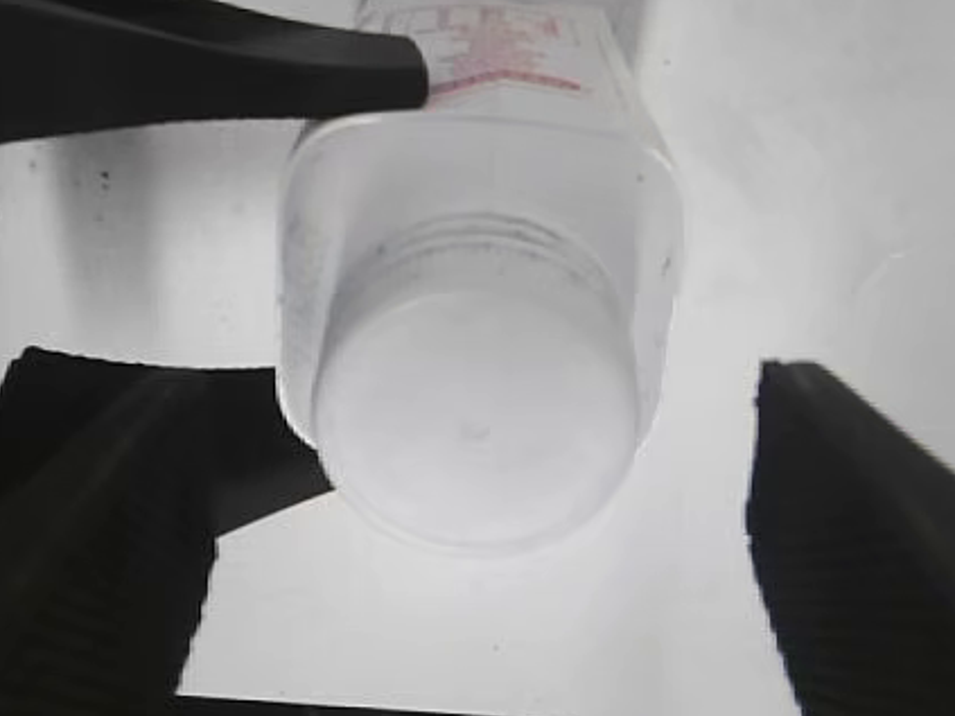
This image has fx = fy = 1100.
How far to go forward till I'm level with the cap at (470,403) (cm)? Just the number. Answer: 0.7
